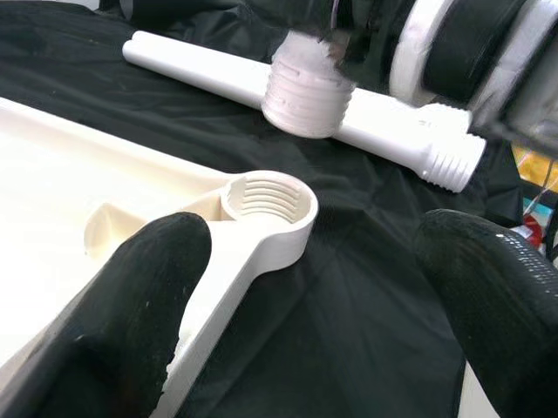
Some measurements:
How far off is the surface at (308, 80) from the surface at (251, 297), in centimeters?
About 13.9 cm, straight-line.

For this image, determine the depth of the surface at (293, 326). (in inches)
It's about 8.8 in away.

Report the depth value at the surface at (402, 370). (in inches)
It's about 8.1 in away.

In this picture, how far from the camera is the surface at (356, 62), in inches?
5.2 in, roughly.

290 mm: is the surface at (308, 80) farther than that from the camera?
Nope

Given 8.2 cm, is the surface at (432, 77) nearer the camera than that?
Nope

